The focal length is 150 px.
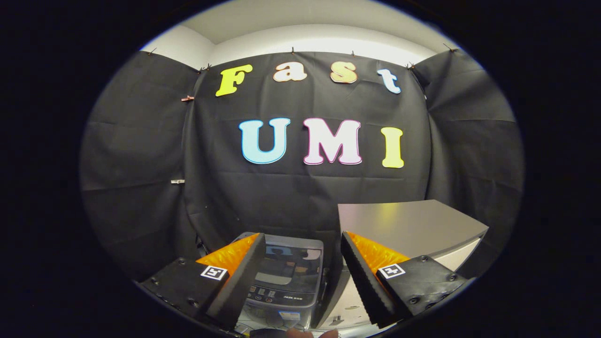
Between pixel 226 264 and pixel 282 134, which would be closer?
pixel 226 264

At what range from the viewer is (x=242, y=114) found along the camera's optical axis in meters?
0.89

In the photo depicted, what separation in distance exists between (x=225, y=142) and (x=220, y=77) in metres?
0.69

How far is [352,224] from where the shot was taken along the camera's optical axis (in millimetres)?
339

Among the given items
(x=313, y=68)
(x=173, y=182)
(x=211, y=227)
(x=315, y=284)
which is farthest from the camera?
(x=211, y=227)

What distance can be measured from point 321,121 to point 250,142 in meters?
0.47

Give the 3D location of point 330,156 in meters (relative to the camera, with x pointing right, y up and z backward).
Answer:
(0.150, 0.129, -0.897)

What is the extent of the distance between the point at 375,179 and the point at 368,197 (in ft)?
0.46

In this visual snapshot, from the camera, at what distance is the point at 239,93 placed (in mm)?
876

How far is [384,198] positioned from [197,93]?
1712 mm

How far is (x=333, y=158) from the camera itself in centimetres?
89.8

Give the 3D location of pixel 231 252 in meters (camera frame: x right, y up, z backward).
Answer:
(-0.058, -0.070, -0.097)

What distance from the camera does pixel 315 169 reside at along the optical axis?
0.90 metres

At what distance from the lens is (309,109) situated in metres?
0.88

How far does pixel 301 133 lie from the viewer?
89.3 centimetres

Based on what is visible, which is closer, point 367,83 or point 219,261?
point 219,261

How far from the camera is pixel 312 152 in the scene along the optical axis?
897 millimetres

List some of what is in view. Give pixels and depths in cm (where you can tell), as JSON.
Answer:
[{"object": "black cloth wall", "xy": [141, 165]}, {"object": "grey tabletop", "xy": [412, 225]}, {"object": "washer", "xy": [287, 282], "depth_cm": 34.3}]
